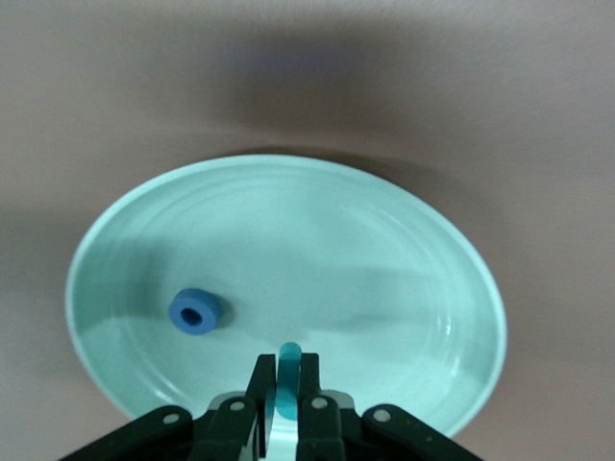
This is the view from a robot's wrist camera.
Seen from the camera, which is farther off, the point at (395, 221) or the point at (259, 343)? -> The point at (259, 343), I'd say.
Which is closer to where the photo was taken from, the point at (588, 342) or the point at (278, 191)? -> Going with the point at (278, 191).
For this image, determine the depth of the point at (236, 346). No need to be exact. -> Its depth is about 202 mm.
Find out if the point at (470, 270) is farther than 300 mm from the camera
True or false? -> False
